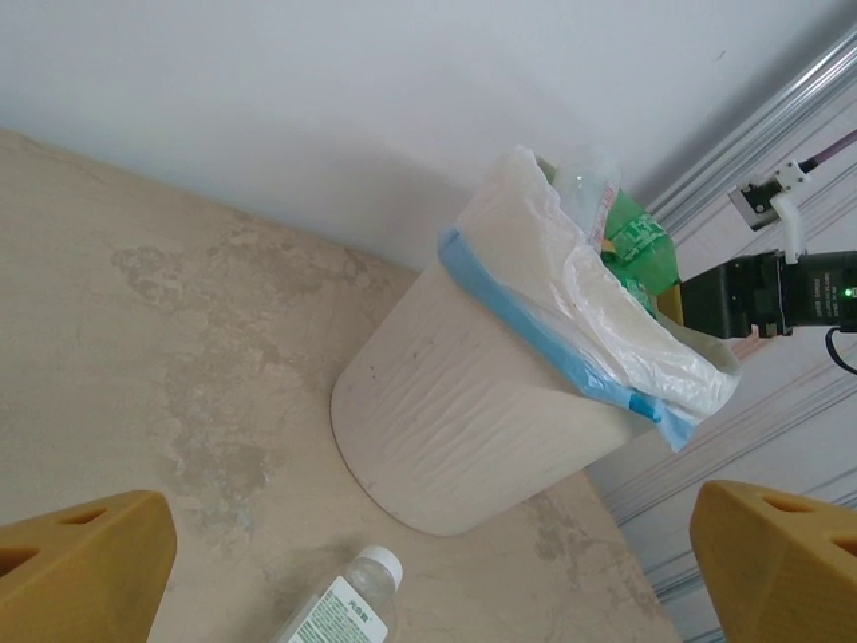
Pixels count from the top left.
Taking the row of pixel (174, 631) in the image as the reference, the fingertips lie above it.
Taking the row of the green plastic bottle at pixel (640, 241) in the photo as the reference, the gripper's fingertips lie below it.
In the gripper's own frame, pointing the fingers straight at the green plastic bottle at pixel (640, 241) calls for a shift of 193mm to the right and 72mm down.
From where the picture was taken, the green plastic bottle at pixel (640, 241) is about 470mm away.
